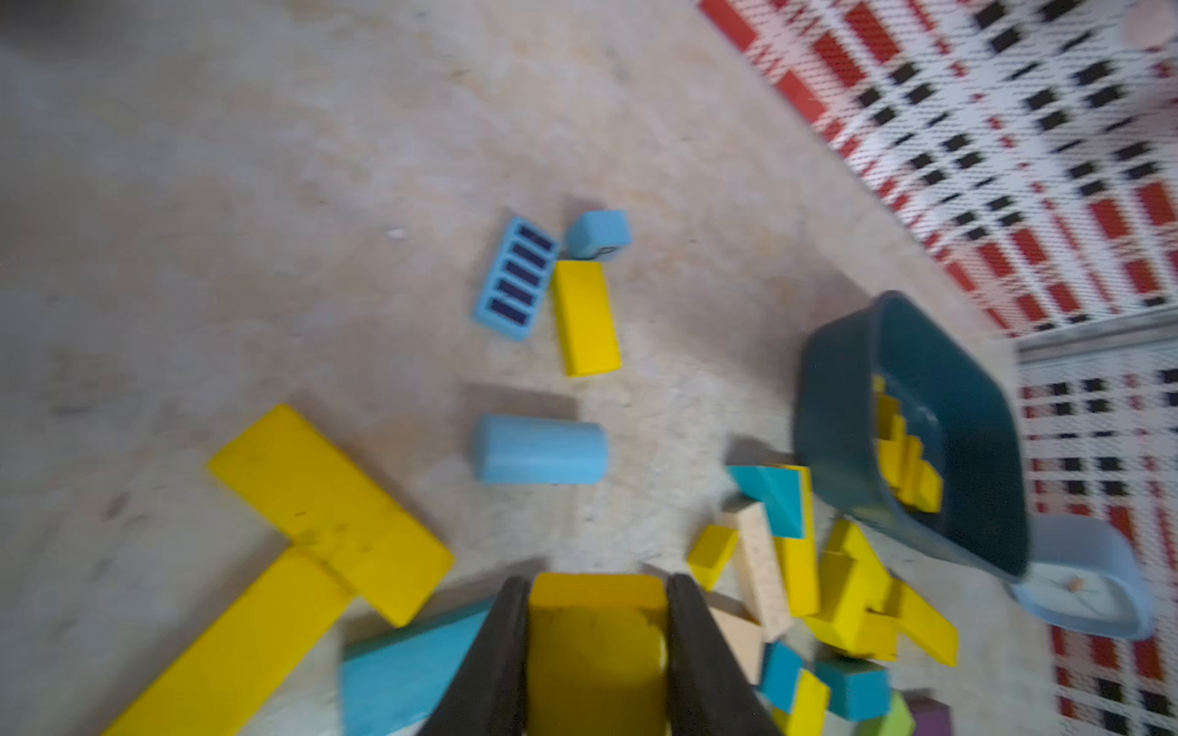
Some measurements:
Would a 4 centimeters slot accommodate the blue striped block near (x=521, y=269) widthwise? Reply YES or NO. YES
